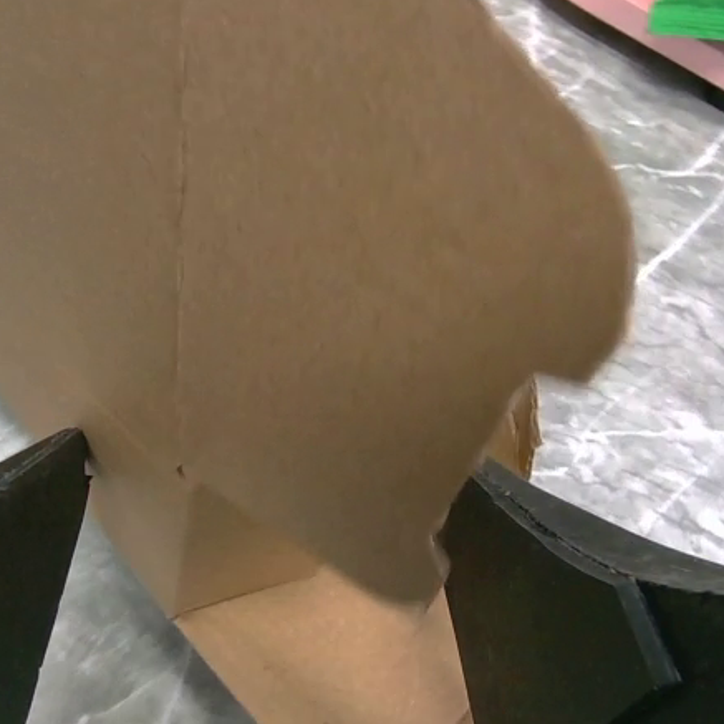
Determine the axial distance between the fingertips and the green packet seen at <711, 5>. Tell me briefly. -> Still 10.7 in.
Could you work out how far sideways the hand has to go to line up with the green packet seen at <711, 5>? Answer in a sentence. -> I'd say 8.8 in right.
